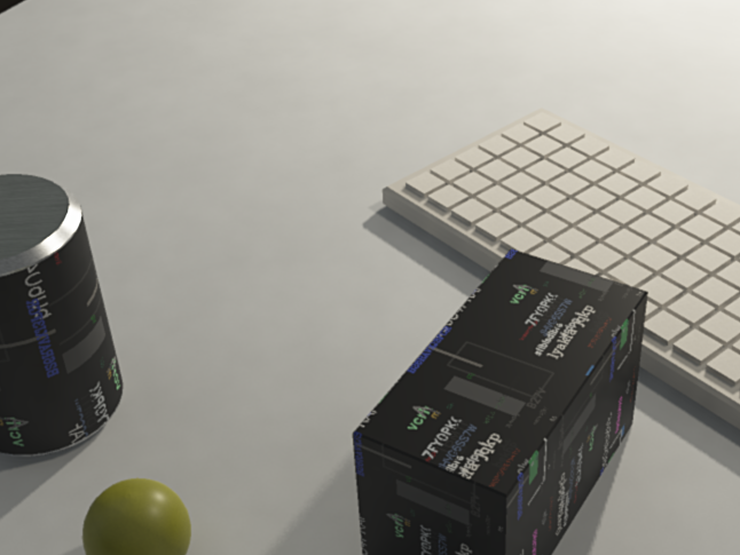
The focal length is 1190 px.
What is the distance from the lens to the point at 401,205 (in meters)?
0.671

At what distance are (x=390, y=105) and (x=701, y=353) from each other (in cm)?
30.4

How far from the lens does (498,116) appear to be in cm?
76.1

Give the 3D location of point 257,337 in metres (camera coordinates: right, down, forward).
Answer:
(-0.057, 0.030, 0.602)

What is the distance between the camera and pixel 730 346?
558 millimetres

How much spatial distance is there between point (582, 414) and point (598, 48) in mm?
428

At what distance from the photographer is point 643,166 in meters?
0.676

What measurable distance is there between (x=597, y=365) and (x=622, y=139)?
305mm

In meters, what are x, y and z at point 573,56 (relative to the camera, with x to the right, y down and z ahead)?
(0.140, -0.152, 0.818)

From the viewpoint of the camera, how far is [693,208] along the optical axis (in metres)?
0.642

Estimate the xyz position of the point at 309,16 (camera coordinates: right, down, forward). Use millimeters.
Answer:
(-45, -194, 888)

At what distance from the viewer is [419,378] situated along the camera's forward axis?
1.500 feet

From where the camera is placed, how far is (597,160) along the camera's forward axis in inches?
26.98

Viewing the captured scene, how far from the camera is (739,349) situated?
1.810 ft

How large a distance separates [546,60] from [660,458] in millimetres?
371

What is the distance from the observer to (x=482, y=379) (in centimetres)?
45.5

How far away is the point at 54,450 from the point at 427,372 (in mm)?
187
